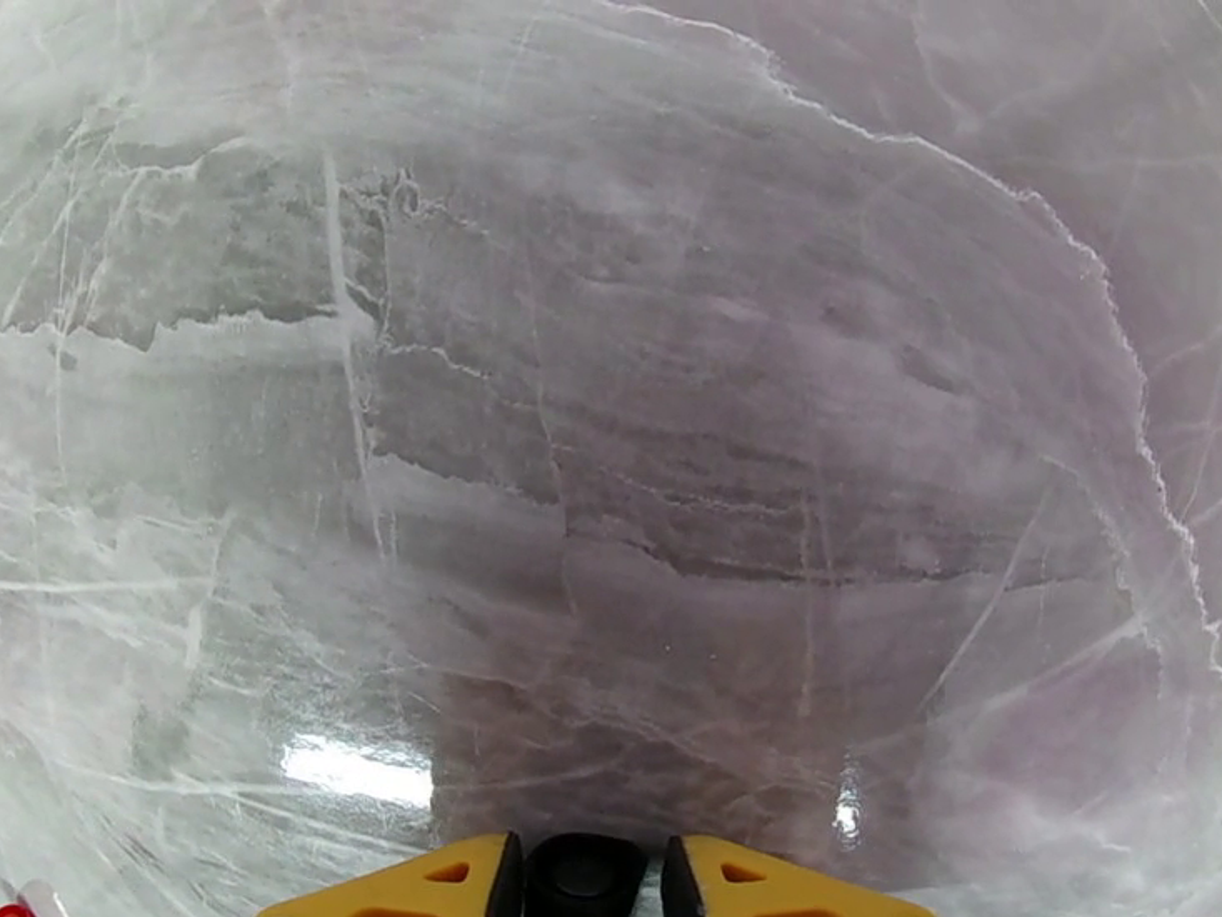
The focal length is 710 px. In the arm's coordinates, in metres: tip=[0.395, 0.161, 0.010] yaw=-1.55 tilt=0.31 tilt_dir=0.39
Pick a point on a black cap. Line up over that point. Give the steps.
Black cap: pixel (584, 877)
Where the gripper would land: (608, 861)
Offset right in the image: about -0.002 m
Offset up in the image: about 0.003 m
Image right, in the arm's axes = (cos(yaw), sin(yaw)) = (cos(-1.55), sin(-1.55)) = (0.021, -1.000)
Image up, in the arm's axes = (-sin(yaw), cos(yaw)) = (1.000, 0.021)
Move = offset right * image right + offset up * image up = -0.002 * (0.021, -1.000) + 0.003 * (1.000, 0.021) = (0.003, 0.002) m
New position = tip + move = (0.395, 0.161) + (0.003, 0.002) = (0.398, 0.163) m
Length of the move = sqrt(0.003^2 + 0.002^2) = 0.004 m
Lined up to begin with (within 0.02 m)? 0.004 < 0.02, so yes
